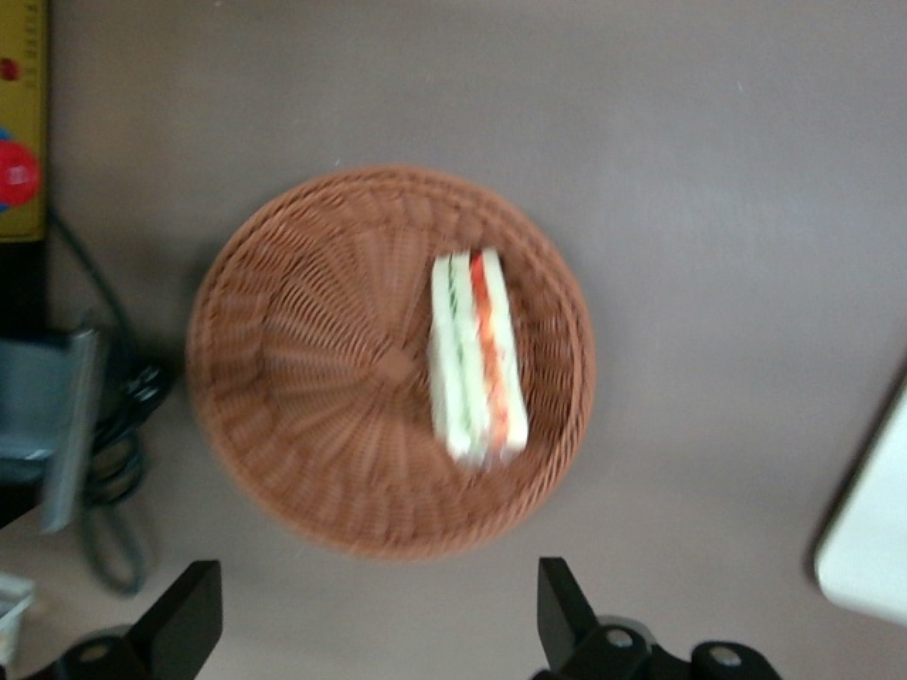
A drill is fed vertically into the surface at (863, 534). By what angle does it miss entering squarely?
around 1°
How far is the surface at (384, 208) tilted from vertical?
around 41°
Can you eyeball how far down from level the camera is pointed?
around 78°
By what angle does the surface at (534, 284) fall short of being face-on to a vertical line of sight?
around 58°
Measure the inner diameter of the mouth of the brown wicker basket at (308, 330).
around 10.8 inches
